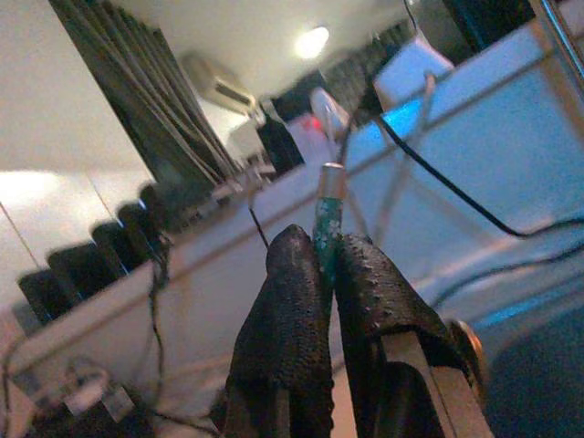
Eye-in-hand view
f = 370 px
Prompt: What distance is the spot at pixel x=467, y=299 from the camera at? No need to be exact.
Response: About 16 inches

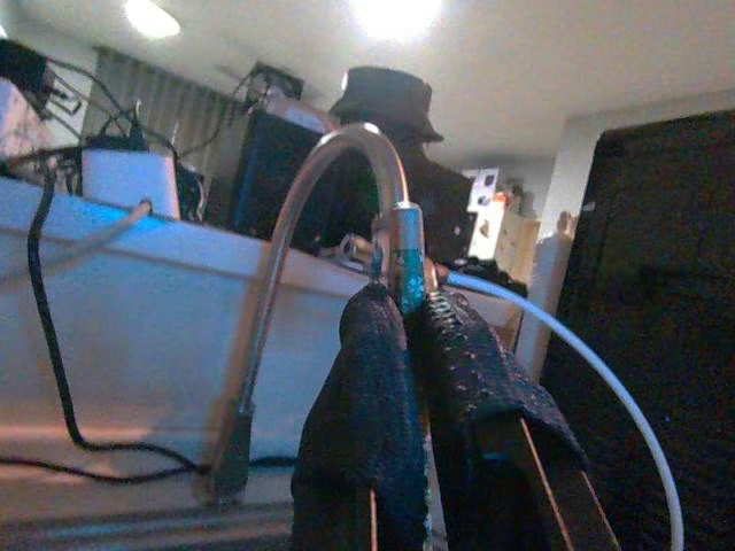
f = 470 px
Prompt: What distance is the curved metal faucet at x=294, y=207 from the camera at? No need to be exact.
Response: About 14 inches

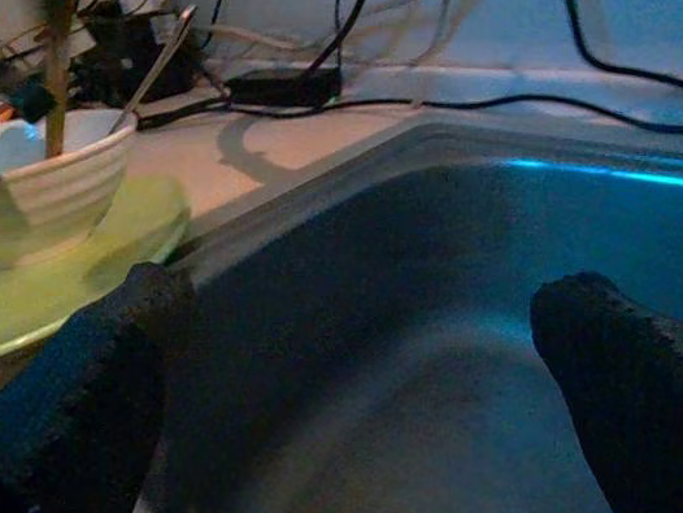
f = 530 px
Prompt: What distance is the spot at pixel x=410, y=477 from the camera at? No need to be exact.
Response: About 14 inches

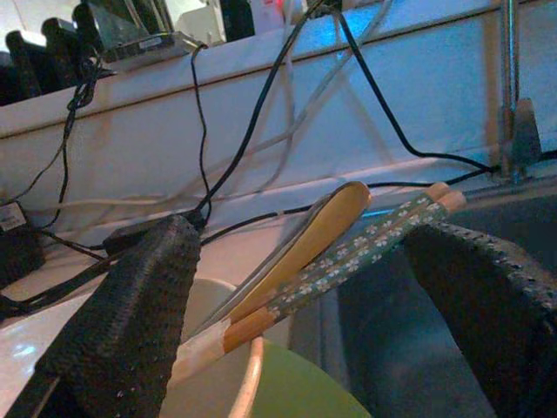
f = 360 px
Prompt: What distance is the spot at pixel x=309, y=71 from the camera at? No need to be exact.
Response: About 17 inches

